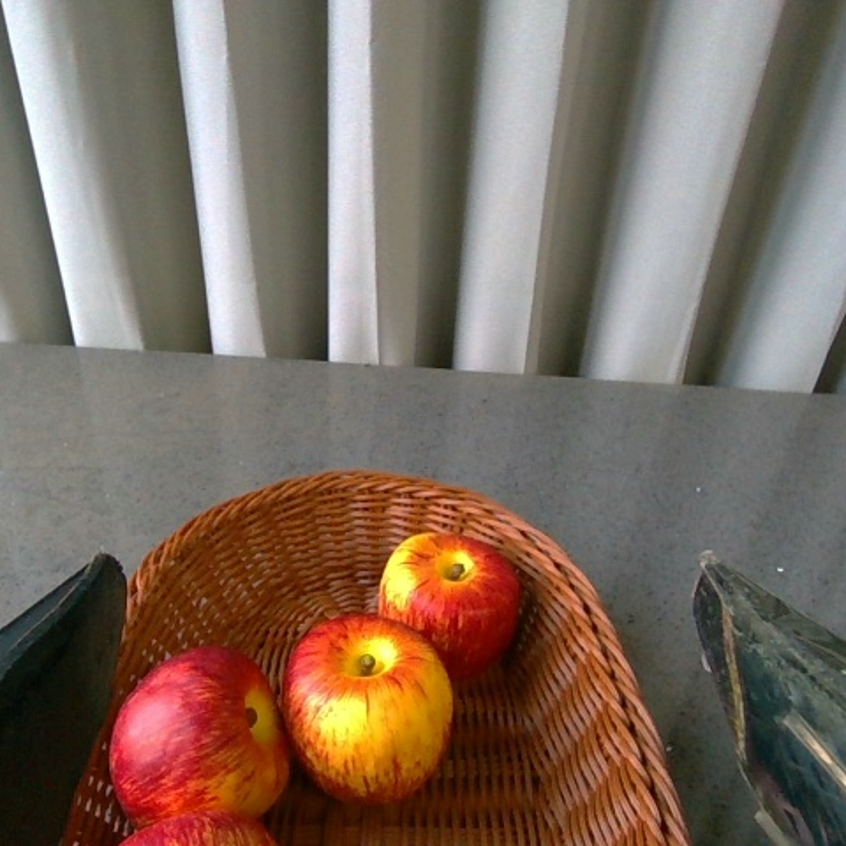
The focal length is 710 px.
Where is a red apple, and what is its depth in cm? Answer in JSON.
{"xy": [196, 744], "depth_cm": 25.1}
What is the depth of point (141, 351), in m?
0.747
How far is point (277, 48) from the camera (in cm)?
56.9
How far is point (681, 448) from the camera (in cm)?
57.8
